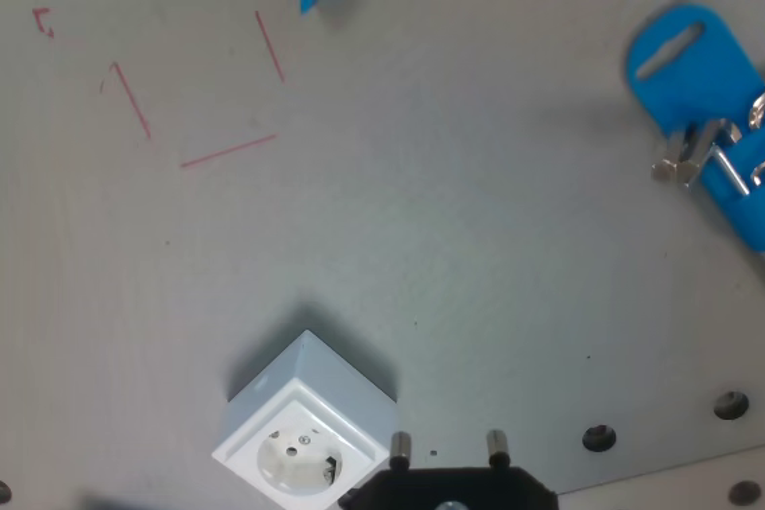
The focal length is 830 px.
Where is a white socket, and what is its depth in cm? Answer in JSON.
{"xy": [309, 427], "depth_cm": 39.5}
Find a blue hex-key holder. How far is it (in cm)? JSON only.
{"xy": [733, 140], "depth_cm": 35.0}
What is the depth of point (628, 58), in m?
0.347
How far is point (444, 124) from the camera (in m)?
0.359
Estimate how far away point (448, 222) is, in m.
0.380
